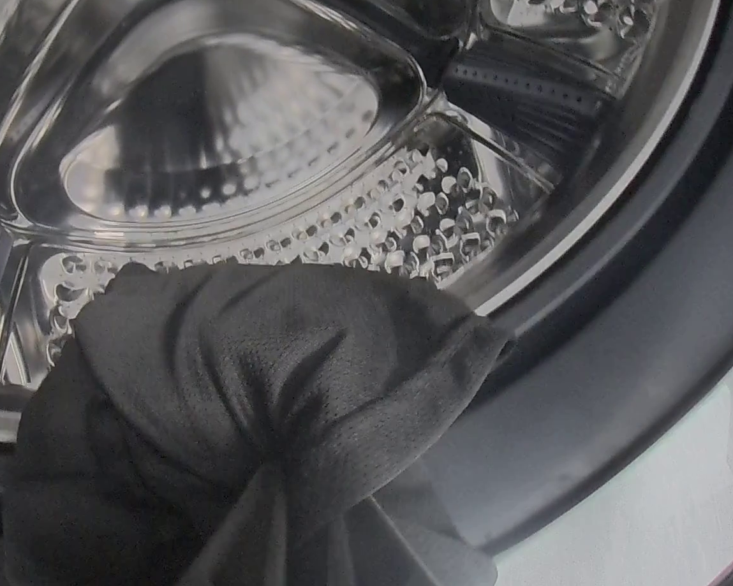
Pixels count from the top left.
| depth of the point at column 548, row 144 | 21.9 cm |
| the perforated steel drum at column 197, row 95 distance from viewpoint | 19.7 cm |
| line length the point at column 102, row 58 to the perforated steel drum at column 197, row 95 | 7.3 cm |
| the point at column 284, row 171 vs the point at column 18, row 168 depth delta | 14.6 cm |
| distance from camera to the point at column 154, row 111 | 18.7 cm |
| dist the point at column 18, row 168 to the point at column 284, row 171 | 22.7 cm |
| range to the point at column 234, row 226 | 29.3 cm |
